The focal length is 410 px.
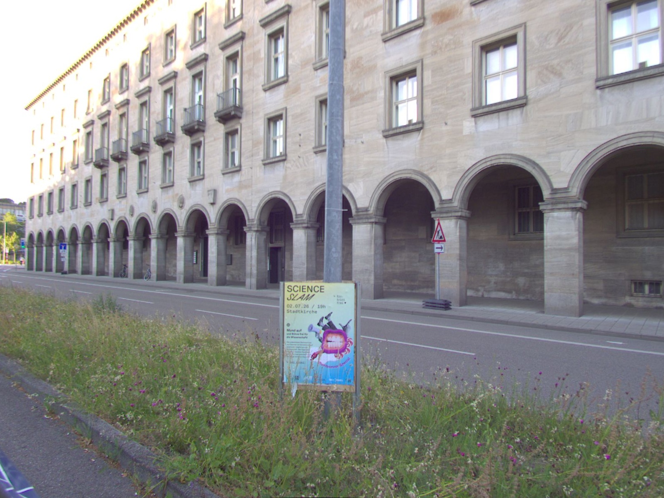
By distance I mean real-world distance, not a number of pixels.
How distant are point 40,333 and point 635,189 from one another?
17.4 meters

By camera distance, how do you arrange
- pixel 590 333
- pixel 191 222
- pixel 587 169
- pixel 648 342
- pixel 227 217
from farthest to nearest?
pixel 191 222 > pixel 227 217 > pixel 587 169 > pixel 590 333 > pixel 648 342

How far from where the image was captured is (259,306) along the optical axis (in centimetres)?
1569

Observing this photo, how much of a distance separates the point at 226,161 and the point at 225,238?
4.37 meters

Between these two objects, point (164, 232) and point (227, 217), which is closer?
point (227, 217)

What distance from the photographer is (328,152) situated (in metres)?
3.68

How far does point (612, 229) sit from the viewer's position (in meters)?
14.7

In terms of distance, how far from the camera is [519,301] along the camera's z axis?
53.6 feet

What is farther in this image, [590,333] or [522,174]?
[522,174]

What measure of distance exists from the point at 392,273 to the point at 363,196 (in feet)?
15.6

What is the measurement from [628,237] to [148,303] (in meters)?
17.2

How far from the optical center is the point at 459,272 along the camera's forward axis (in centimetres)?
1457

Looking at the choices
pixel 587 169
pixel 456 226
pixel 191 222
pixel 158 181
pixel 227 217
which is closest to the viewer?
pixel 587 169

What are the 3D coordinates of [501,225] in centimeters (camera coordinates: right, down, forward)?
(685, -93, 1705)

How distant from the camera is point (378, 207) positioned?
1716 cm

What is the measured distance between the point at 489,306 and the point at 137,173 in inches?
1054

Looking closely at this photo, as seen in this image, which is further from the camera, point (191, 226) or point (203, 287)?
point (191, 226)

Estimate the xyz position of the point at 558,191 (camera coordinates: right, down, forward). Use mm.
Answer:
(6770, -1667, 12597)

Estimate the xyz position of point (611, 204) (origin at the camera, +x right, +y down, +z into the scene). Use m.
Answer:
(9.73, -1.51, 14.72)

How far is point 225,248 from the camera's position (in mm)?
24414

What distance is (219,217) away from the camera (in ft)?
78.6

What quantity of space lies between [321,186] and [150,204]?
16.6 metres

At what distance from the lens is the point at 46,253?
45172 millimetres
